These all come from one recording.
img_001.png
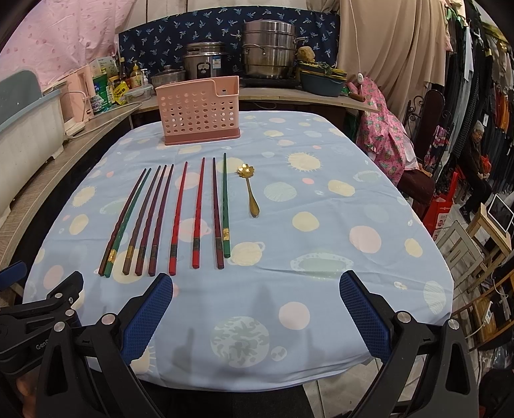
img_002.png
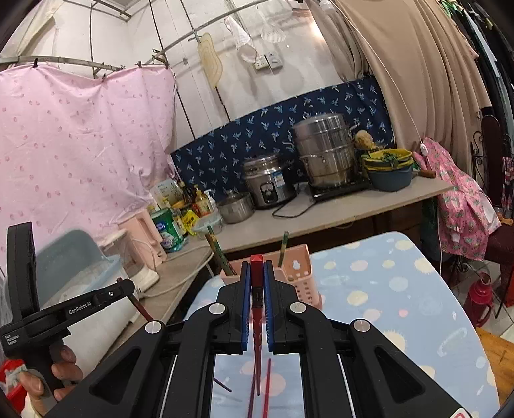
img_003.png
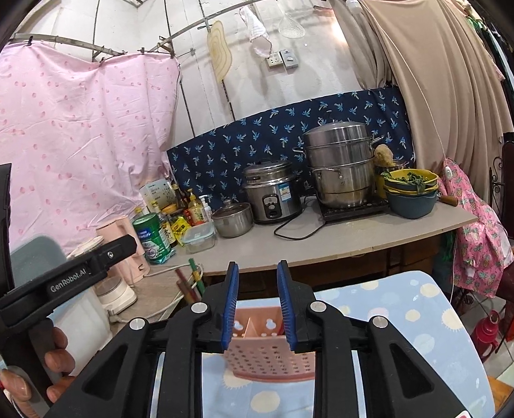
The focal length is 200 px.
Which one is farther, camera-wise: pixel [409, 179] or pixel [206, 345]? Pixel [409, 179].
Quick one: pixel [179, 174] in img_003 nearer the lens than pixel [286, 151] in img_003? No.
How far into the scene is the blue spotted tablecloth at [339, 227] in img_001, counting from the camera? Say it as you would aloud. Ten inches.
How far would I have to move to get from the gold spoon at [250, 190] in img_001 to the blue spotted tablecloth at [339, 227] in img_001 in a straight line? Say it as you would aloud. Six inches.
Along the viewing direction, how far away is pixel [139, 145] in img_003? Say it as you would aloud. Thirty-seven inches.
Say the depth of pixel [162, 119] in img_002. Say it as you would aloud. Forty-seven inches.
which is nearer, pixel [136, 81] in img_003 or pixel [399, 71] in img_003 Pixel [399, 71] in img_003.
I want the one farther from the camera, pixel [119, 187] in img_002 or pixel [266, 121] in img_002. Pixel [266, 121] in img_002.
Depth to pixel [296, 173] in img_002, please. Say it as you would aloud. Fifty inches.
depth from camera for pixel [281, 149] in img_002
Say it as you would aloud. Forty-eight inches.
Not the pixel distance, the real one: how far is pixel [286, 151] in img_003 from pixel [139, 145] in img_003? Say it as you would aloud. Thirty-two inches.
